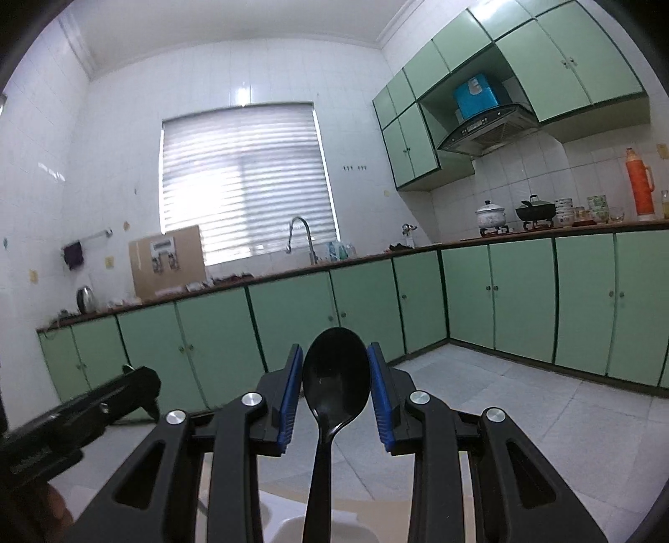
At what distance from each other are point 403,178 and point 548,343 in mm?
1808

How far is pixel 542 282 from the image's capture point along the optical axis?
102.1cm

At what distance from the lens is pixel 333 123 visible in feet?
6.865

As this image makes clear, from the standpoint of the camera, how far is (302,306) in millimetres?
1457

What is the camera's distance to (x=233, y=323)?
4.434 ft

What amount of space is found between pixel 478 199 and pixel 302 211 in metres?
1.518

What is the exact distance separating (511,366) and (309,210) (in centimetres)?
187.4

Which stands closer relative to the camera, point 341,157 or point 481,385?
point 481,385

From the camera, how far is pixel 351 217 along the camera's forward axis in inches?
85.01

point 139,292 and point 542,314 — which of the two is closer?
point 542,314

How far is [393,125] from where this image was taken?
2039 millimetres

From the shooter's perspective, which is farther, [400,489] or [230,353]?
[230,353]

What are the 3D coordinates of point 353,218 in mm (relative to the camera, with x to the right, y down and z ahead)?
(161, -567, 2163)

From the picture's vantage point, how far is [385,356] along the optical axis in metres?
1.655

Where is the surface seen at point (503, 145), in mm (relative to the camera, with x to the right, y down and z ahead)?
(1321, -1088, 1470)

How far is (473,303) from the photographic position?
1.562 metres

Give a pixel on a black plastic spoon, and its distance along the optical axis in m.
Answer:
(335, 376), 0.107 m

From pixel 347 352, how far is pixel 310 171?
218.4 centimetres
